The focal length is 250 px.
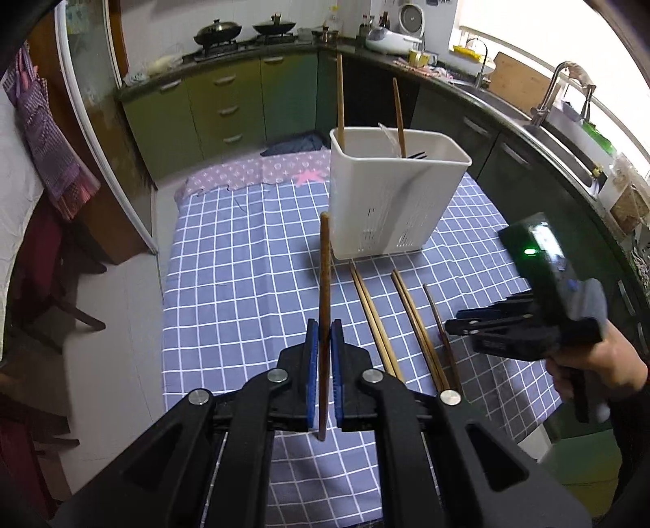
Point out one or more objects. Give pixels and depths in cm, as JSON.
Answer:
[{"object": "single dark brown chopstick", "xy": [324, 309], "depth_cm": 11.7}, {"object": "white plastic utensil holder", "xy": [389, 194], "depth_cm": 23.4}, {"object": "checked tablecloth", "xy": [243, 284], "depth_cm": 30.4}]

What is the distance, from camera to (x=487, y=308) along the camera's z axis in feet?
0.766

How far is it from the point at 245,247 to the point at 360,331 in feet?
0.623

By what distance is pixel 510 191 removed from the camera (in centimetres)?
66.5

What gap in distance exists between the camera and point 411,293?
306mm

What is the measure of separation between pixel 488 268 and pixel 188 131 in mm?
1695

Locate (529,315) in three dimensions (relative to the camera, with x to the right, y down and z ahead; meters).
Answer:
(0.172, 0.041, 0.153)

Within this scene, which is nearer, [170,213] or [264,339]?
[264,339]

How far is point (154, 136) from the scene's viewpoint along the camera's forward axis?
114.5 centimetres

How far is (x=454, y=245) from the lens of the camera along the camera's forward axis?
1.165 ft

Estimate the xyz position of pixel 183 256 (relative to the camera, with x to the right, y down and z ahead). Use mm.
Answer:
(-202, -14, 322)

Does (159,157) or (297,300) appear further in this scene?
(159,157)

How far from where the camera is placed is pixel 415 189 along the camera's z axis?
232 millimetres

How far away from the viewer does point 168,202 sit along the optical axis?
55.22 inches

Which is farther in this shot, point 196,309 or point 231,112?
point 231,112

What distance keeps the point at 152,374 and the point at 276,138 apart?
5.605ft

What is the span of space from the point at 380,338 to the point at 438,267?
141 mm

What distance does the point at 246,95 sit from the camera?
1.268 meters
